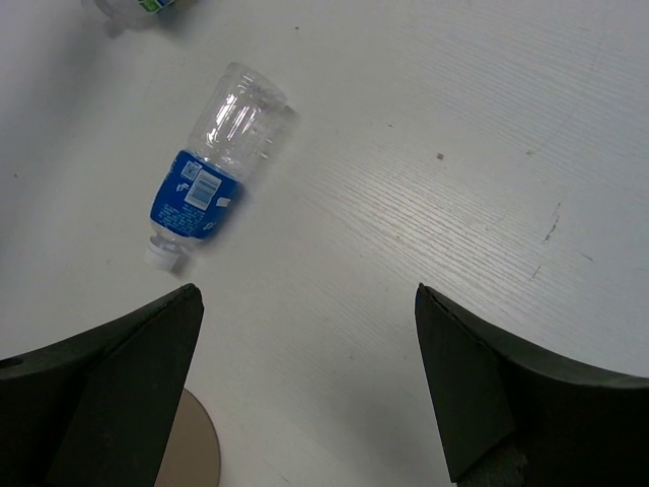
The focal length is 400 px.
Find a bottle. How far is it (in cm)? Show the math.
Position in the image: (230, 137)
Endpoints: (159, 268), (265, 78)
Size in pixels = sqrt((265 - 159)^2 + (268 - 78)^2) = 218 px
Physical size: about 21.6 cm
Distance = focal length * physical size / size in pixels = 400 * 21.6 / 218 = 39.6 cm
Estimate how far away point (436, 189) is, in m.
0.356
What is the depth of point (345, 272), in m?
0.371
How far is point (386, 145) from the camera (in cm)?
37.4
